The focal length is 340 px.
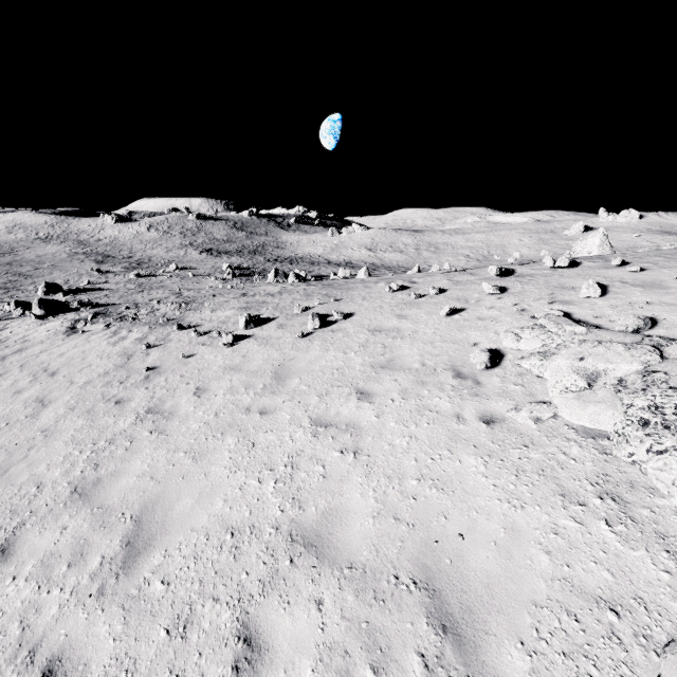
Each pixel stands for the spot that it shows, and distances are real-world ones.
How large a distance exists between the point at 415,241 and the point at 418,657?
79667mm

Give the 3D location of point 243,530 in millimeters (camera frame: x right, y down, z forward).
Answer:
(-1278, 2592, 4570)

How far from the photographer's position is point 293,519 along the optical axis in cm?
456

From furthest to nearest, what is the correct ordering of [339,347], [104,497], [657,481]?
[339,347] → [104,497] → [657,481]

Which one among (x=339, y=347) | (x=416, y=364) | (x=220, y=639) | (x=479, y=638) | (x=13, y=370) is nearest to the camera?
(x=479, y=638)

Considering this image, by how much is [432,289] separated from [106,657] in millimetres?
10866

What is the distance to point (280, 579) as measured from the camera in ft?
12.8

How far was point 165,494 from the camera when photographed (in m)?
5.37

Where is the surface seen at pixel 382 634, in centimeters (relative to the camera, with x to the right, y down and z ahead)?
(42, 284, 326)

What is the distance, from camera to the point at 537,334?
22.5ft

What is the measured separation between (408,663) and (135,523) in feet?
13.4

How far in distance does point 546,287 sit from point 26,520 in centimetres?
1269

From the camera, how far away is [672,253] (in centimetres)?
1097

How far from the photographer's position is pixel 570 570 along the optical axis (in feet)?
11.1

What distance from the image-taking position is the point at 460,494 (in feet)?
14.4

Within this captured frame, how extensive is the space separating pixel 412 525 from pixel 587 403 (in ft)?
10.1

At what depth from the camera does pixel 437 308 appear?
10.2m

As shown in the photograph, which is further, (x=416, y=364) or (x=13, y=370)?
(x=13, y=370)

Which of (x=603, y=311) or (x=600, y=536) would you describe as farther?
(x=603, y=311)

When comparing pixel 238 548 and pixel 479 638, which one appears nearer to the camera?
pixel 479 638

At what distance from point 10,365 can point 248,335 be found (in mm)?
8825

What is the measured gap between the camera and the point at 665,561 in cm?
329

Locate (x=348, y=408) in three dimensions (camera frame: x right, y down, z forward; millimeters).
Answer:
(191, 1339, 6445)
